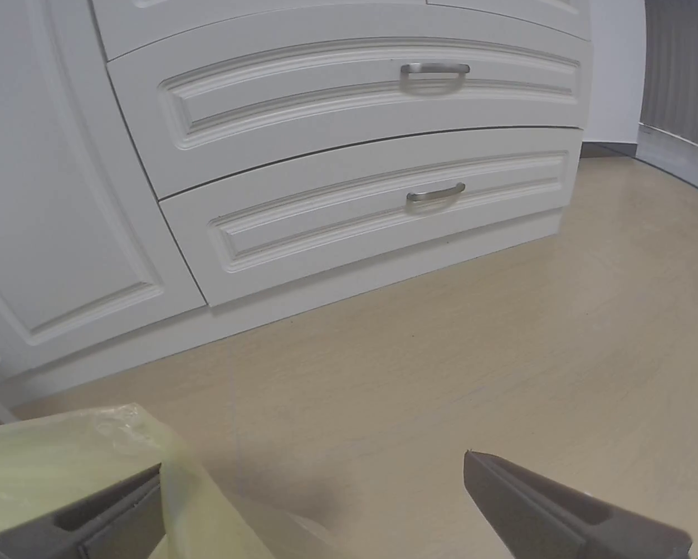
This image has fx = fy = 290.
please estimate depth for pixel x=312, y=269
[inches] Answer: That's 18.1 inches.
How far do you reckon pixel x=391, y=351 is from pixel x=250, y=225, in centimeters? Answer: Close to 27.4 centimeters.
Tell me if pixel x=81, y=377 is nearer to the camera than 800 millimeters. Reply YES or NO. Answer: YES
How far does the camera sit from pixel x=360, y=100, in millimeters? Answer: The camera is 353 millimeters from pixel x=360, y=100.
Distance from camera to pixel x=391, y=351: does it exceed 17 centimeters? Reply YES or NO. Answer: YES
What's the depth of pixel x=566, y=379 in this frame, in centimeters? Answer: It's roughly 33.7 centimeters from the lens.
